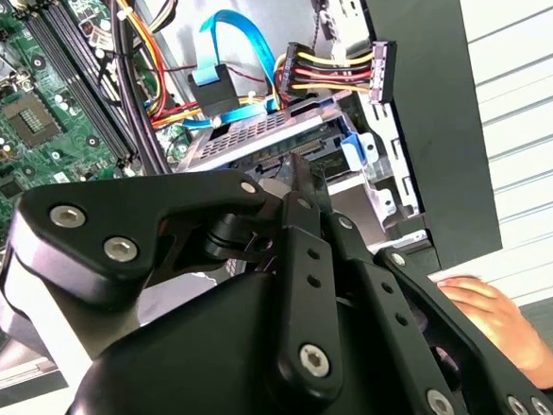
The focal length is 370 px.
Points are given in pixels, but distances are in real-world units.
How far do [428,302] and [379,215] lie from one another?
0.387 feet

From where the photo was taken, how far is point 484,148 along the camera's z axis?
0.589 feet

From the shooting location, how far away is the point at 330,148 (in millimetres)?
201

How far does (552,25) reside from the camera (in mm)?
310

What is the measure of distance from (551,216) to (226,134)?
14.44 inches

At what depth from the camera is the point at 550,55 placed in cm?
32.2

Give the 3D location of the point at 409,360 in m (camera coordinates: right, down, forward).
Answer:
(0.026, 0.030, 0.073)

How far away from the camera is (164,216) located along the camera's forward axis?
86 millimetres

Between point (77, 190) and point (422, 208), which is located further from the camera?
point (422, 208)

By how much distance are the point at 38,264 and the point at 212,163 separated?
0.150 m

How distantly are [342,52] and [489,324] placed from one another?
1.251 ft

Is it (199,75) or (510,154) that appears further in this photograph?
(510,154)

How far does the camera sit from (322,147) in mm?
200

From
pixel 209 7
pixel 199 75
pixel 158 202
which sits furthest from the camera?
pixel 209 7

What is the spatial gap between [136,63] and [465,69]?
0.834ft

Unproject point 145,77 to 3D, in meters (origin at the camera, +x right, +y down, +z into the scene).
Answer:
(-0.111, -0.111, 0.314)

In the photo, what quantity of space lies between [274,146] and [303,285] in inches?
5.36

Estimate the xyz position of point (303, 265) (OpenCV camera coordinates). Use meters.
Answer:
(0.006, 0.013, 0.088)

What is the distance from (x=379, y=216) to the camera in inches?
8.69

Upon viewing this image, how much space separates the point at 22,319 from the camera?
0.264ft

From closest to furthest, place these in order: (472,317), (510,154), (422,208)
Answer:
(422,208) → (510,154) → (472,317)

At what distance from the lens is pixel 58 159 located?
0.348 meters
